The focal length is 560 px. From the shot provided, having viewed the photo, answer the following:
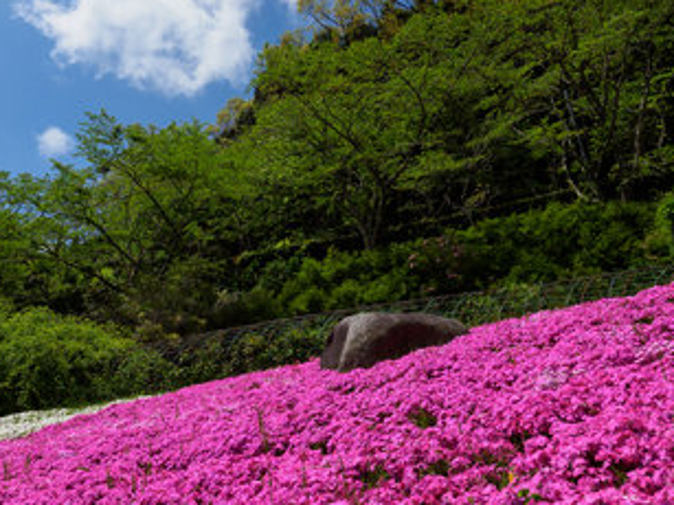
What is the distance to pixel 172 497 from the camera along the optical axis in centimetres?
465

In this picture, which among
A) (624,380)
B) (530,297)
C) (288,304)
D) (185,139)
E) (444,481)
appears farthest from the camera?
(185,139)

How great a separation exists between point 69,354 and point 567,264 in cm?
1411

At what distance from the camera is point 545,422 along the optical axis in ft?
14.4

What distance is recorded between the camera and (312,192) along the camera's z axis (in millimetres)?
23781

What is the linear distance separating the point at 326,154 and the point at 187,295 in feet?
25.5

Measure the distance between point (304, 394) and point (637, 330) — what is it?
3.86 m

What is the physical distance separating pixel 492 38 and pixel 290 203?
34.6ft

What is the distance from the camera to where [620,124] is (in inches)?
835

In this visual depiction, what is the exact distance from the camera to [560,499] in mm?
3240

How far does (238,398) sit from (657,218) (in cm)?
1123

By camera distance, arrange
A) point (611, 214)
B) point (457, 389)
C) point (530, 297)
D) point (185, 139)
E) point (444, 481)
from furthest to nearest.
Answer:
point (185, 139), point (611, 214), point (530, 297), point (457, 389), point (444, 481)

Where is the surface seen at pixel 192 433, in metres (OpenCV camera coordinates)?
(-1.78, 2.20, 6.54)

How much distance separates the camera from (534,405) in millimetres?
4610

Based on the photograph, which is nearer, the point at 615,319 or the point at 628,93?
the point at 615,319

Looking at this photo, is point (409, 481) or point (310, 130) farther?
point (310, 130)

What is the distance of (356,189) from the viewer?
22.4 m

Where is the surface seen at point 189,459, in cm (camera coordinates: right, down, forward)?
(-156, 217, 564)

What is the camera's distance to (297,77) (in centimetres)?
2057

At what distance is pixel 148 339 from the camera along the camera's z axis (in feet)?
63.8

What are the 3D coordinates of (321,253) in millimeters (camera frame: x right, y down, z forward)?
(-862, 98, 26320)

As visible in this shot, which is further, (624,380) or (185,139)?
(185,139)

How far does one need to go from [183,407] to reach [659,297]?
23.0 feet
